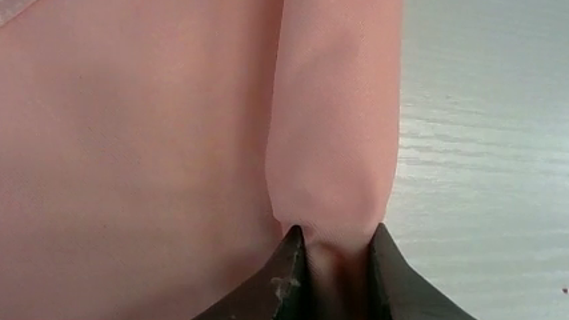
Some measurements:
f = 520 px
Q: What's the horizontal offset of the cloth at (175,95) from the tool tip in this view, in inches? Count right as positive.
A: -1.8
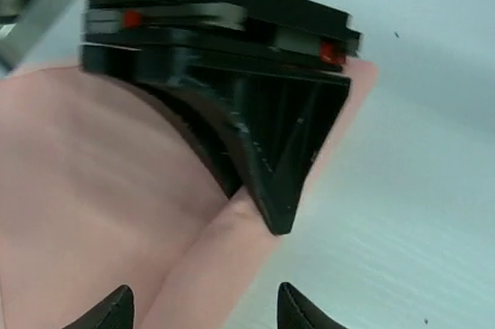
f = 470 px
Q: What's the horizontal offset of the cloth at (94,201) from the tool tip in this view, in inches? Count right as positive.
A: -2.4
